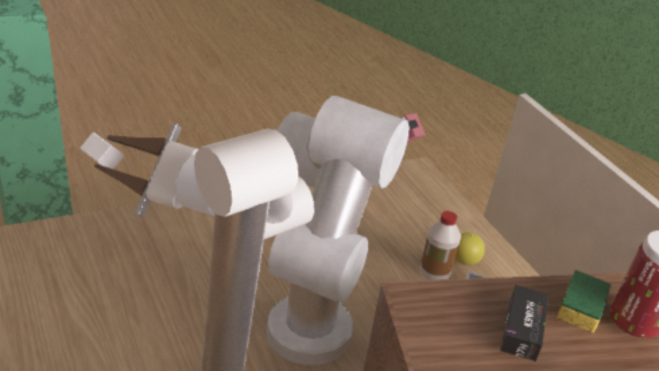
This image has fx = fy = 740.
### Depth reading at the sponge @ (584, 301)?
It's 99.8 centimeters away.

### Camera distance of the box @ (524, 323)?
I'd say 94.8 centimeters.

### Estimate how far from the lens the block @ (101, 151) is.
97.1 centimeters, roughly.

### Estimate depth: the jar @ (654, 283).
93.7 centimeters.

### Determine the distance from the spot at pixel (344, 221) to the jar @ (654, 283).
My estimate is 44.9 centimeters.

